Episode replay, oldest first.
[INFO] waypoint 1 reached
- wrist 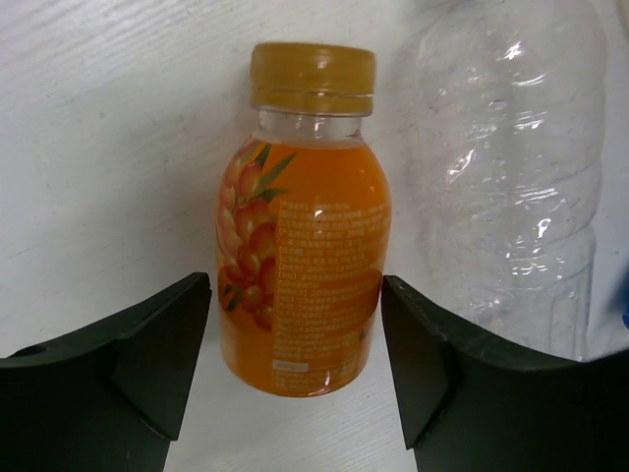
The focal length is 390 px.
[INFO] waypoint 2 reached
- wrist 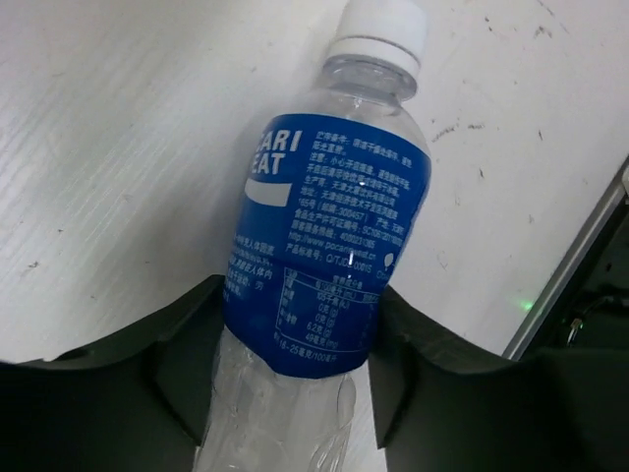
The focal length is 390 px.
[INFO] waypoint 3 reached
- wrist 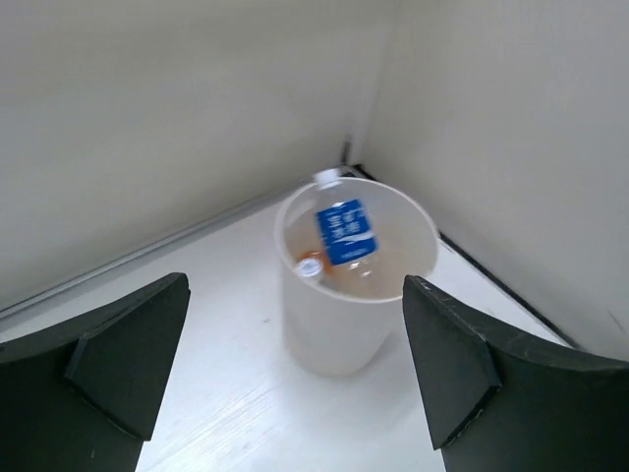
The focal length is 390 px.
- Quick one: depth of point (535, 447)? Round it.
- Looks like 0.07 metres.
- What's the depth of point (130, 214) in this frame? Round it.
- 0.66 metres from the camera.
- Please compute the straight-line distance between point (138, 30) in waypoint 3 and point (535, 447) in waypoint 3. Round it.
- I'd say 0.58 metres.
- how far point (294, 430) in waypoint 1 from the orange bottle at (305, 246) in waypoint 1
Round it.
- Straight line: 0.17 metres.
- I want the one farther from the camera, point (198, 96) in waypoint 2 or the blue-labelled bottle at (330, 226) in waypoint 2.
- It's point (198, 96) in waypoint 2.
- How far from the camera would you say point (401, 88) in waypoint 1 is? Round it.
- 0.16 metres, roughly.
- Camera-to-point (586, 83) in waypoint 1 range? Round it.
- Point (586, 83) in waypoint 1 sits about 0.18 metres away.
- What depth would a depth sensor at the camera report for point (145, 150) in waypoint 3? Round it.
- That's 0.60 metres.
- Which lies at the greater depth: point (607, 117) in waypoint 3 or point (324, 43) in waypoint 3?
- My answer is point (324, 43) in waypoint 3.
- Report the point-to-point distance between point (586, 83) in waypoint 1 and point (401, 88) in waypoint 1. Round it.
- Around 0.10 metres.
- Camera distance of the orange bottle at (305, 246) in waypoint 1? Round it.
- 0.12 metres or so.
